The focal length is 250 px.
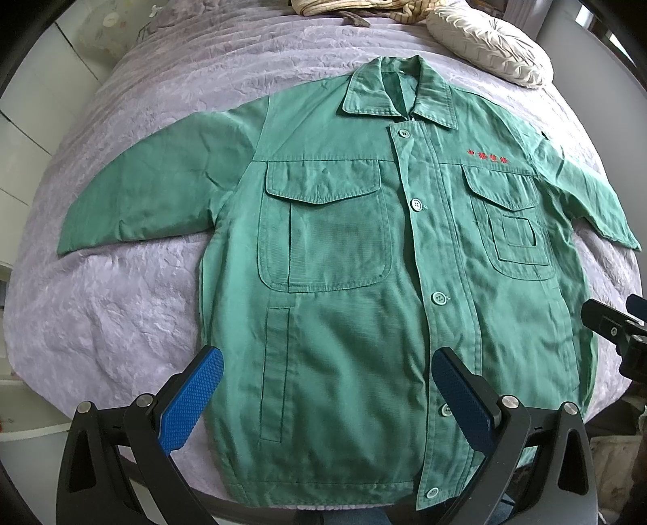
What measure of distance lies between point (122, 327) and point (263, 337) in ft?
0.677

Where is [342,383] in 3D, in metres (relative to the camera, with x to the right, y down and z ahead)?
(0.016, 0.098, 0.206)

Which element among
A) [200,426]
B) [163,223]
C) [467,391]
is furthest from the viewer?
[163,223]

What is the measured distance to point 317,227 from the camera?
0.261m

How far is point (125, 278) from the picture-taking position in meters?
0.258

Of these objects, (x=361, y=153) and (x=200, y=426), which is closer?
(x=200, y=426)

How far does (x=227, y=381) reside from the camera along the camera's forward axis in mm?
209

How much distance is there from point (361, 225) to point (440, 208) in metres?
0.098

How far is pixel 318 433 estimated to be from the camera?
19.2 centimetres

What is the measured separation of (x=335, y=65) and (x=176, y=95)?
1.033 ft

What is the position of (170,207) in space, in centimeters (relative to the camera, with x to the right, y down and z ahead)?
(-20.3, -8.8, 27.4)

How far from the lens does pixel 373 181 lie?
270 mm

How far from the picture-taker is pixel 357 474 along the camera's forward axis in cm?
17.4

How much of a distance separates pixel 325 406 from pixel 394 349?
8.0 centimetres

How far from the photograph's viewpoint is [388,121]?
0.954 feet

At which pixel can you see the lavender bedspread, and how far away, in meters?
(121,315), 0.244 meters

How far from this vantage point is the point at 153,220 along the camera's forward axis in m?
0.272

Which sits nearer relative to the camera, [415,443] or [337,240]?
[415,443]
